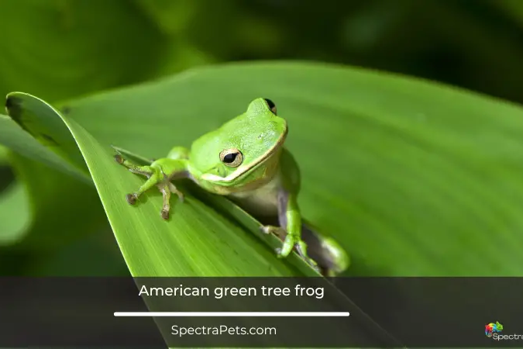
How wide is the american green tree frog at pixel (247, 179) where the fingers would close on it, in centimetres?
2.6 cm
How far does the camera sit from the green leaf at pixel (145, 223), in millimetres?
92 mm
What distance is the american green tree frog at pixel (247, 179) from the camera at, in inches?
4.7 in
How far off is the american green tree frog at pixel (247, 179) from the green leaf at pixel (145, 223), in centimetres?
3.2 cm
